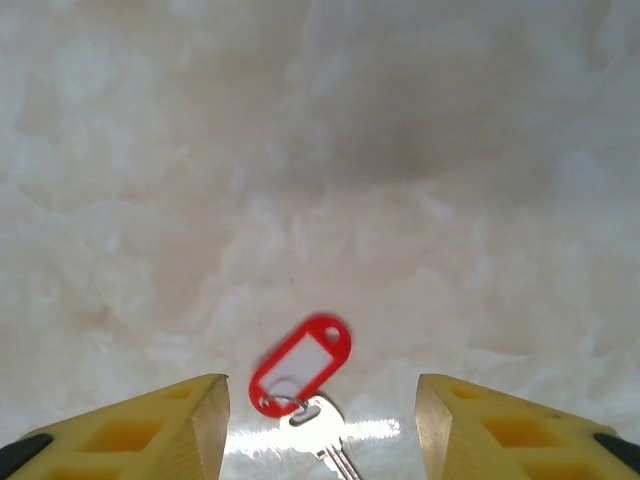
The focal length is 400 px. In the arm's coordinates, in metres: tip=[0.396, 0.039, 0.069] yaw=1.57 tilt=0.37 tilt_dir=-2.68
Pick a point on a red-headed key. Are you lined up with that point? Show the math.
Red-headed key: pixel (300, 365)
Going straight down, the gripper lands at: (348, 315)
Error right in the image ≈ -0.019 m
Error up in the image ≈ -0.022 m
Image right, in the arm's axes = (cos(yaw), sin(yaw)) = (cos(1.57), sin(1.57)) = (0.001, 1.000)
Image up, in the arm's axes = (-sin(yaw), cos(yaw)) = (-1.000, 0.001)
Move = error right · image right + error up · image up = -0.019 · (0.001, 1.000) + (-0.022) · (-1.000, 0.001) = (0.022, -0.019) m
New position = tip + move = (0.396, 0.039) + (0.022, -0.019) = (0.418, 0.020) m
Distance to move = √(0.022² + (-0.019)²) = 0.029 m
Lined up (within 0.02 m)? 0.029 ≥ 0.02, so no
